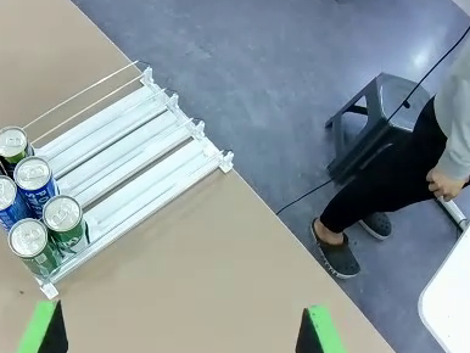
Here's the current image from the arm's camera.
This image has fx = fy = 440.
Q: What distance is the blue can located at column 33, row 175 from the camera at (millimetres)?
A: 572 mm
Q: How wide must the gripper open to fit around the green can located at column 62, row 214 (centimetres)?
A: 4.6 cm
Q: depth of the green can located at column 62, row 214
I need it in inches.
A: 21.8 in
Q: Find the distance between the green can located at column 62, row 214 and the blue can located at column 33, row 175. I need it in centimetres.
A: 7.1 cm
